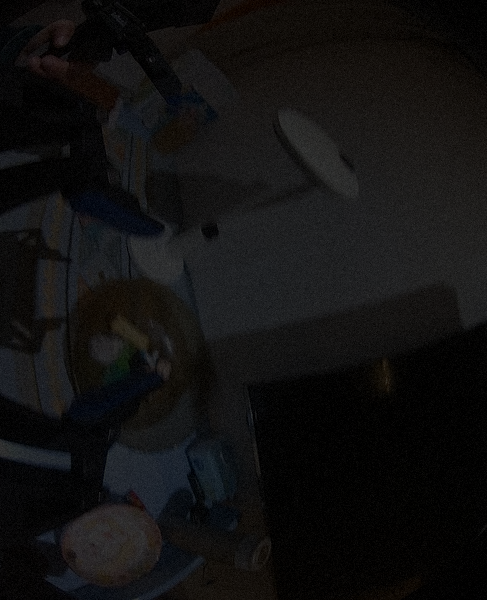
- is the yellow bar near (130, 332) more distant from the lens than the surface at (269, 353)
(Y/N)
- N
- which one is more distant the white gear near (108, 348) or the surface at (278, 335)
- the surface at (278, 335)
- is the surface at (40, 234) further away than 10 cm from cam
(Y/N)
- Y
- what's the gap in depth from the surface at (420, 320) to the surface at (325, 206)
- 11.2 cm
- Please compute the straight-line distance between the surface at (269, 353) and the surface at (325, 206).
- 31.5 cm
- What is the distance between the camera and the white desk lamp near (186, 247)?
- 48.1 cm
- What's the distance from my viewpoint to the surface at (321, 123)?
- 41.0 cm
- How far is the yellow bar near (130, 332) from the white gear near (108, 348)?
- 5.3 cm
